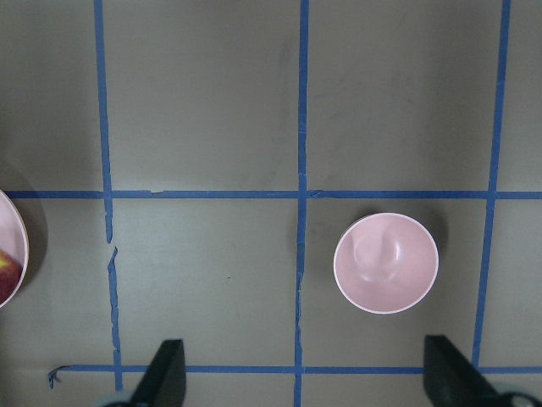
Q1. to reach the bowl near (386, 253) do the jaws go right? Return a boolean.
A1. True

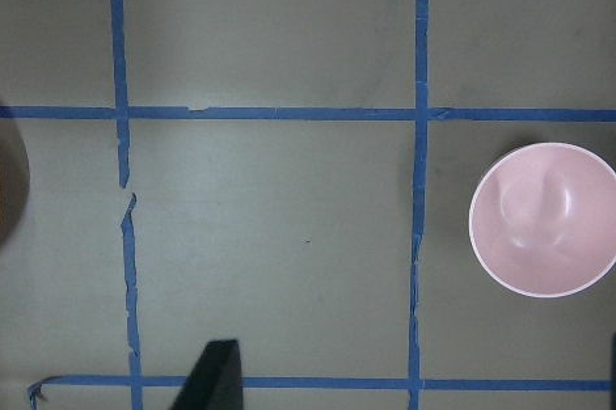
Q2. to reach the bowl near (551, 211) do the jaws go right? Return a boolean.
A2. True

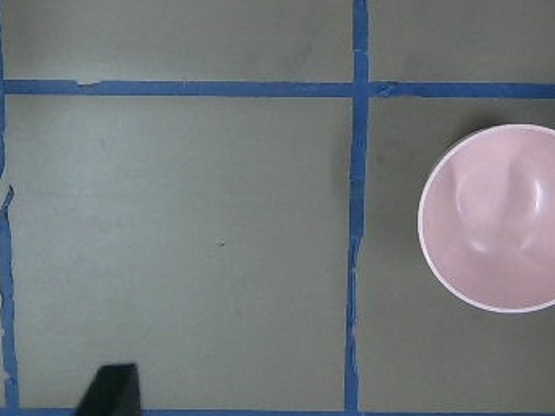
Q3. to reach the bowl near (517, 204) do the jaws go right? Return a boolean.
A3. True

